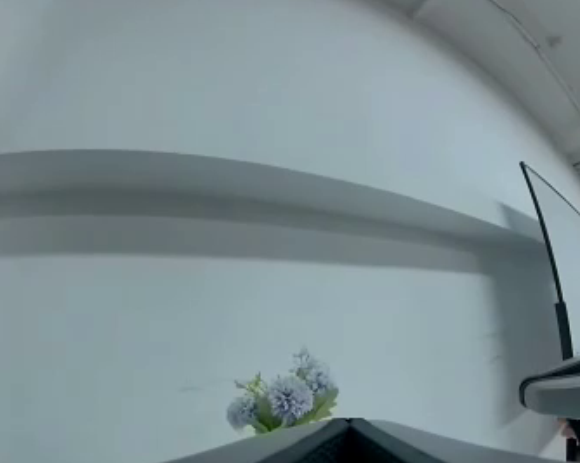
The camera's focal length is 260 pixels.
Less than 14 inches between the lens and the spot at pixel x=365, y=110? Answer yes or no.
no
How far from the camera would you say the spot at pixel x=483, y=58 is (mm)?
The spot at pixel x=483, y=58 sits about 1743 millimetres away.
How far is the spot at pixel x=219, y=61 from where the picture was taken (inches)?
That's 25.9 inches.
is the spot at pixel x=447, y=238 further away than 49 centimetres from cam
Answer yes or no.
yes
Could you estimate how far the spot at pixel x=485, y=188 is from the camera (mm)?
That's 927 millimetres.
